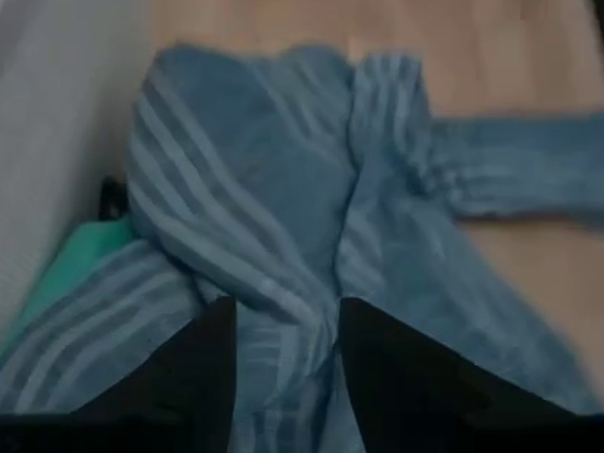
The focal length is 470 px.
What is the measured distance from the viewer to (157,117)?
251 millimetres

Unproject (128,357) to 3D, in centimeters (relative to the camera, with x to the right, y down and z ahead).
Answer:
(-6.6, 5.0, 17.0)

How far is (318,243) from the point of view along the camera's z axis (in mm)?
268

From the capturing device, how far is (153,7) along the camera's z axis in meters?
0.453

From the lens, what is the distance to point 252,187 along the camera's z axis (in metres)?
0.265

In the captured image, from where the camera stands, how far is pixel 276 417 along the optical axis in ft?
0.587

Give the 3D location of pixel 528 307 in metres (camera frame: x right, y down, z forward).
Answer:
(0.159, 0.057, 0.347)

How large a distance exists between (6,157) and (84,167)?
9.1 centimetres

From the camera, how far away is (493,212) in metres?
0.388

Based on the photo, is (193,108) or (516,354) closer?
(193,108)

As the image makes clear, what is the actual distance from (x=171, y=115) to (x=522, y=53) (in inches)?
15.04

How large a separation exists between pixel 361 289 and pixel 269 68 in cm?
15.9

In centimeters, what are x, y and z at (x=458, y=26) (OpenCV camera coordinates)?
(15.4, -20.0, 48.9)

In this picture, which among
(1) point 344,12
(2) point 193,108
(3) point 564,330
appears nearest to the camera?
(2) point 193,108

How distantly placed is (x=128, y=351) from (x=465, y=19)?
47.1cm

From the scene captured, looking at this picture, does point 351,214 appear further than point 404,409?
Yes

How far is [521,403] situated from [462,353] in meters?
0.227

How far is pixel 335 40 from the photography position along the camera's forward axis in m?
0.462

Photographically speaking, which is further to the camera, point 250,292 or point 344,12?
point 344,12

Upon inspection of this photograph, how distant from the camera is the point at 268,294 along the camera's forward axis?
0.702 feet

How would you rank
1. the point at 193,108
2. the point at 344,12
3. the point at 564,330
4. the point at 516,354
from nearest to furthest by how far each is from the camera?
1. the point at 193,108
2. the point at 516,354
3. the point at 564,330
4. the point at 344,12

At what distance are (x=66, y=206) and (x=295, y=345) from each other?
6.35 inches

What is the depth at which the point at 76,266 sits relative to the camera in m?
0.234
